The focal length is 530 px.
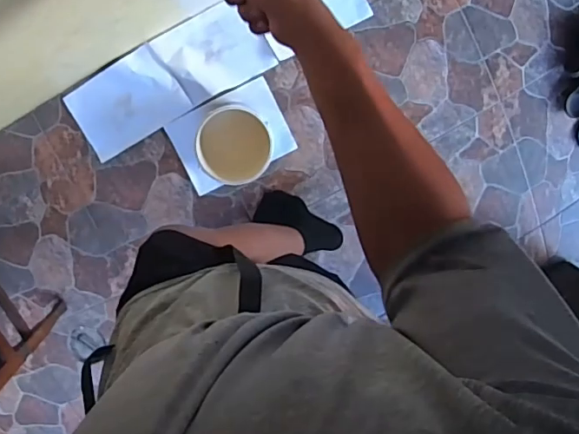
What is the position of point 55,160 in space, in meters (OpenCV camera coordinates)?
(-0.646, -0.156, 1.375)

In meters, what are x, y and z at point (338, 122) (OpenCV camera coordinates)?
(0.043, -0.076, 0.438)

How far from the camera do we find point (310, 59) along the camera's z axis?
44.5cm

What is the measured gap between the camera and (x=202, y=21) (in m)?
1.32

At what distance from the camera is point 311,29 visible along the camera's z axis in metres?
0.43

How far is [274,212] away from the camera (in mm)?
1458

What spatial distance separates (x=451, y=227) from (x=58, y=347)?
57.67 inches

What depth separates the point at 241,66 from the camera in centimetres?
136.0

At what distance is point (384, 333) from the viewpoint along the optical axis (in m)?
0.36

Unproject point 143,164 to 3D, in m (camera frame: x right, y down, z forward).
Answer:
(-0.395, -0.142, 1.399)

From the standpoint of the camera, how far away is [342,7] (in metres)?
1.34

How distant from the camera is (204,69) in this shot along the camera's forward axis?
1.35 m

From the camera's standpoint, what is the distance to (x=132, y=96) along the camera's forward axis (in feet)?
4.36
